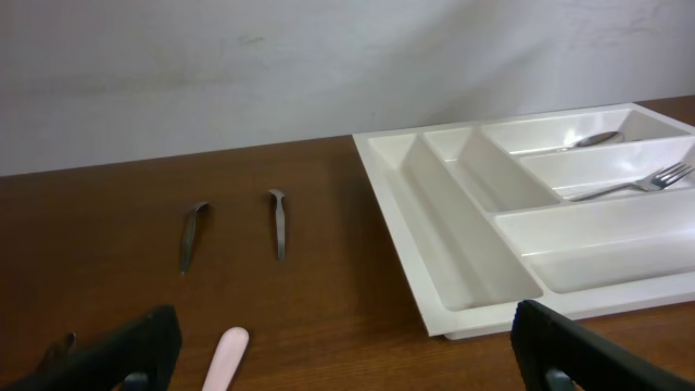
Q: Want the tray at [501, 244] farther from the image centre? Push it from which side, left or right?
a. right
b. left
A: b. left
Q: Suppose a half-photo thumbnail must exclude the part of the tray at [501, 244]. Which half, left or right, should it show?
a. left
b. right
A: a. left
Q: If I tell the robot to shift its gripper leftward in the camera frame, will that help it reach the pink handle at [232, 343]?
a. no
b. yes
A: b. yes
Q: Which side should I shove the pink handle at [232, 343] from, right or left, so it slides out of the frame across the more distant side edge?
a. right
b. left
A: b. left
